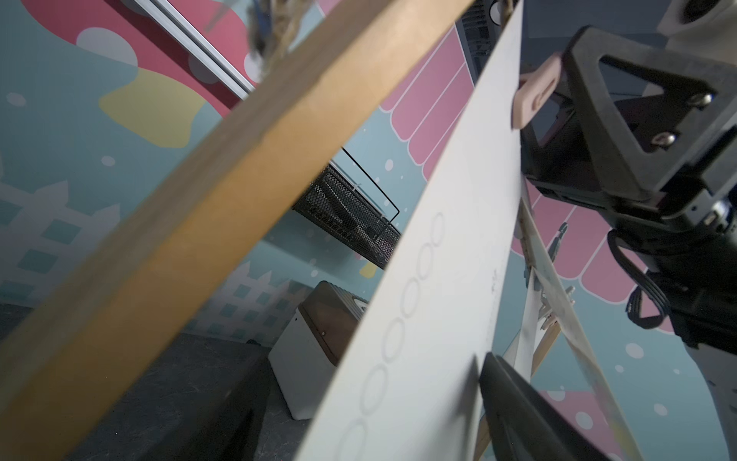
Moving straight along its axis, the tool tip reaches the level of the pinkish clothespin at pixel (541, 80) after 3.0 inches.
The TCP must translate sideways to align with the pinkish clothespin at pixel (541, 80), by 3.2 inches right.
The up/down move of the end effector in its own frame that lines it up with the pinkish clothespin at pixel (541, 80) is 3.5 inches up.
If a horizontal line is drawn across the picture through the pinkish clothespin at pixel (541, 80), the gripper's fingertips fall below it.
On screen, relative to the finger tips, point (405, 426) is lower.
